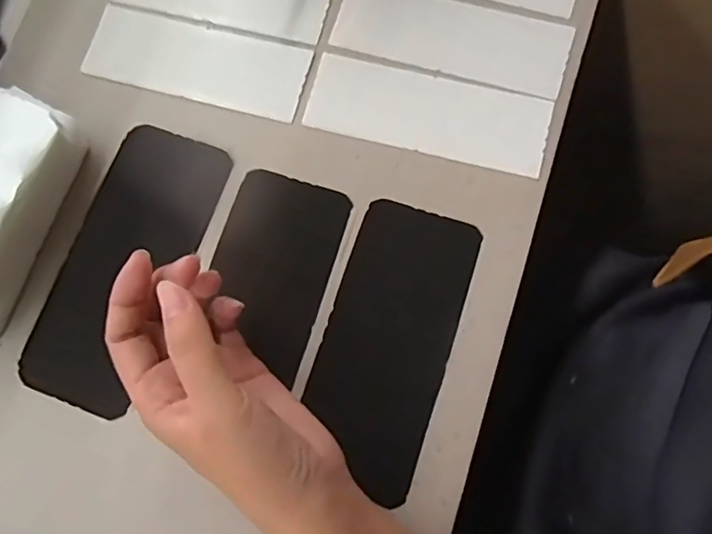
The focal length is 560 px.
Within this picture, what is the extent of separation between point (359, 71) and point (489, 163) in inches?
4.00

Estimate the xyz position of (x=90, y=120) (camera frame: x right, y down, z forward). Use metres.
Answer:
(-0.171, -0.094, 0.344)

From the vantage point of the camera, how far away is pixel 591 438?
0.391 m

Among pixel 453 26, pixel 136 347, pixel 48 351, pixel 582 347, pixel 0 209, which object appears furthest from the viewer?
pixel 582 347

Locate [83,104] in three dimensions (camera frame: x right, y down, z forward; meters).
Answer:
(-0.177, -0.106, 0.347)

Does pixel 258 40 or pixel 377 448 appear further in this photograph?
pixel 258 40

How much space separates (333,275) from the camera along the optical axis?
33.2cm

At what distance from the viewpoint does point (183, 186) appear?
0.343 m

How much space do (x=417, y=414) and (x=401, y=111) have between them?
0.184m

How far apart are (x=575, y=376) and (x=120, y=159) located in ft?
1.178

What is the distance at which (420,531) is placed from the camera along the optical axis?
0.302m

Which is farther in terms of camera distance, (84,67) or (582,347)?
(582,347)

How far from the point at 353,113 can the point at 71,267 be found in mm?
202

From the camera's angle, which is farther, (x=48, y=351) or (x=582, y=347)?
(x=582, y=347)

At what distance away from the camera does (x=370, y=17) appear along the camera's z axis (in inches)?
14.20

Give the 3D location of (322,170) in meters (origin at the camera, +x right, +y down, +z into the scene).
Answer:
(-0.021, -0.060, 0.343)

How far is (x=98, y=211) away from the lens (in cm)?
34.1

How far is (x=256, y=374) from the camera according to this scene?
0.961 feet

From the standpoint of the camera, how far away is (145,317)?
0.828 feet

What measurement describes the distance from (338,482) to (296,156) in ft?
0.627

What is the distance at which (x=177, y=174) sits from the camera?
1.130 feet

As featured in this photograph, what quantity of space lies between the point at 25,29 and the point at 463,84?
29.7cm

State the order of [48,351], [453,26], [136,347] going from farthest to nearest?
[453,26]
[48,351]
[136,347]
